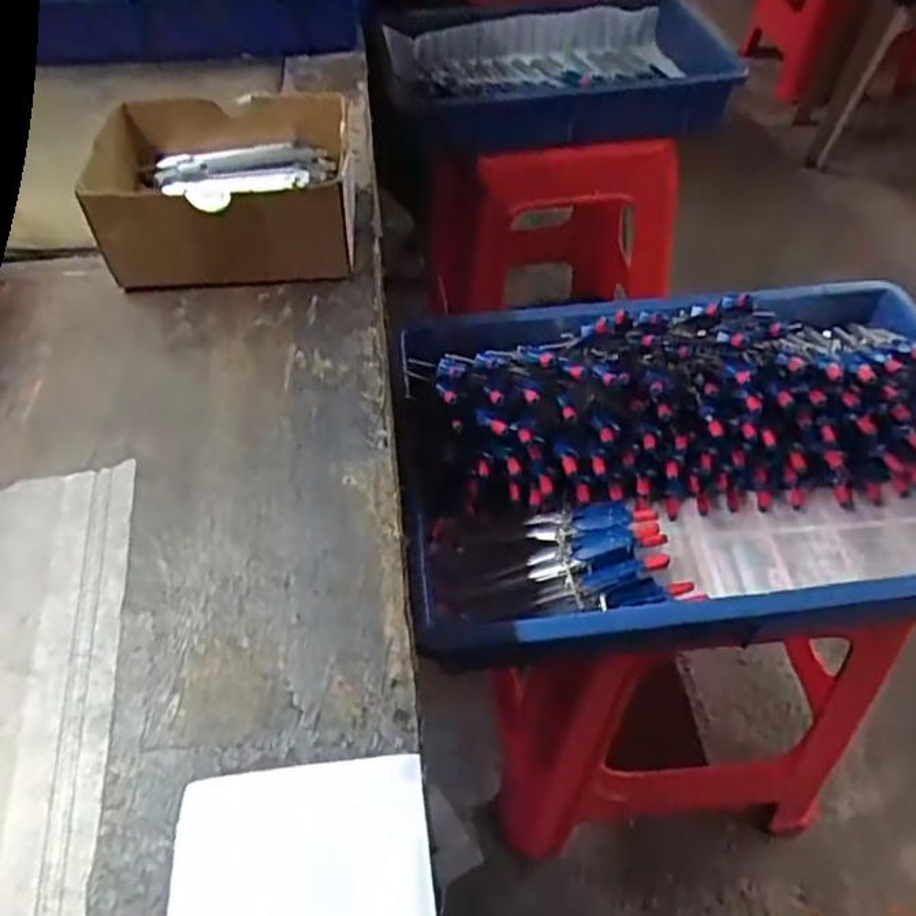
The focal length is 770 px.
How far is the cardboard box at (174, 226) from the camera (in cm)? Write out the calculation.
Edges: (74, 190), (354, 190)
Actual size ≈ 18.9 cm
Size in the image = 354 - 74 = 280 px
Depth = focal length · actual size / size in the image = 770 · 18.9 / 280 = 52.0 cm
